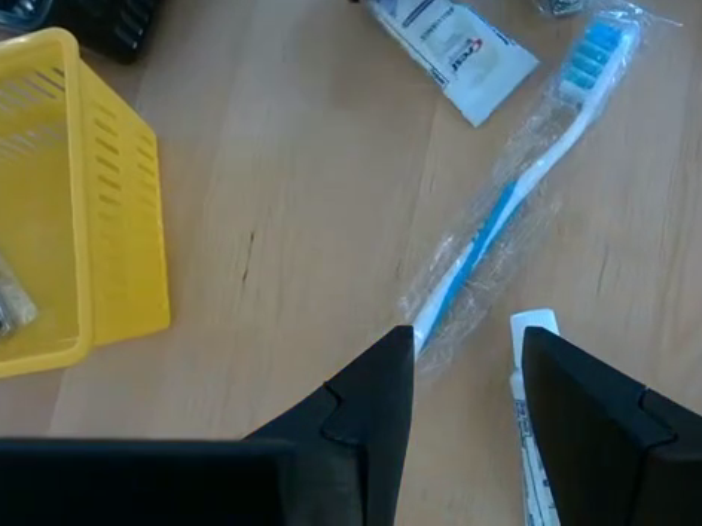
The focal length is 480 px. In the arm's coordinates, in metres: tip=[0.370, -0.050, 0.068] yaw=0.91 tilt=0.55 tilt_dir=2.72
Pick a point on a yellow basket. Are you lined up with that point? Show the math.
Yellow basket: at (49, 146)
Where the gripper would land: (478, 349)
Offset right in the picture ≈ -0.183 m
Offset up in the picture ≈ 0.088 m
Picture right, in the arm's axes = (cos(yaw), sin(yaw)) = (cos(0.91), sin(0.91)) = (0.614, 0.790)
Picture up, in the arm's axes = (-sin(yaw), cos(yaw)) = (-0.790, 0.614)
Move = offset right × picture right + offset up × picture up = -0.183 × (0.614, 0.790) + 0.088 × (-0.790, 0.614) = (-0.182, -0.091) m
New position = tip + move = (0.370, -0.050) + (-0.182, -0.091) = (0.188, -0.141) m
Distance to move = √((-0.182)² + (-0.091)²) = 0.203 m
Lined up (within 0.02 m)? 0.203 ≥ 0.02, so no
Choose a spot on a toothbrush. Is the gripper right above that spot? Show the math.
Toothbrush: at (601, 57)
Where the gripper would land: (478, 349)
Offset right in the picture ≈ 0.051 m
Offset up in the picture ≈ 0.110 m
Picture right, in the arm's axes = (cos(yaw), sin(yaw)) = (cos(0.91), sin(0.91)) = (0.614, 0.790)
Picture up, in the arm's axes = (-sin(yaw), cos(yaw)) = (-0.790, 0.614)
Move = offset right × picture right + offset up × picture up = 0.051 × (0.614, 0.790) + 0.110 × (-0.790, 0.614) = (-0.056, 0.108) m
New position = tip + move = (0.370, -0.050) + (-0.056, 0.108) = (0.314, 0.058) m
Distance to move = √((-0.056)² + 0.108²) = 0.122 m
Lined up (within 0.02 m)? 0.122 ≥ 0.02, so no
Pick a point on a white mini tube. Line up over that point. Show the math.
White mini tube: at (472, 58)
Where the gripper would land: (478, 349)
Offset right in the picture ≈ 0.002 m
Offset up in the picture ≈ 0.113 m
Picture right, in the arm's axes = (cos(yaw), sin(yaw)) = (cos(0.91), sin(0.91)) = (0.614, 0.790)
Picture up, in the arm's axes = (-sin(yaw), cos(yaw)) = (-0.790, 0.614)
Move = offset right × picture right + offset up × picture up = 0.002 × (0.614, 0.790) + 0.113 × (-0.790, 0.614) = (-0.088, 0.071) m
New position = tip + move = (0.370, -0.050) + (-0.088, 0.071) = (0.282, 0.021) m
Distance to move = √((-0.088)² + 0.071²) = 0.113 m
Lined up already (within 0.02 m)? 0.113 ≥ 0.02, so no
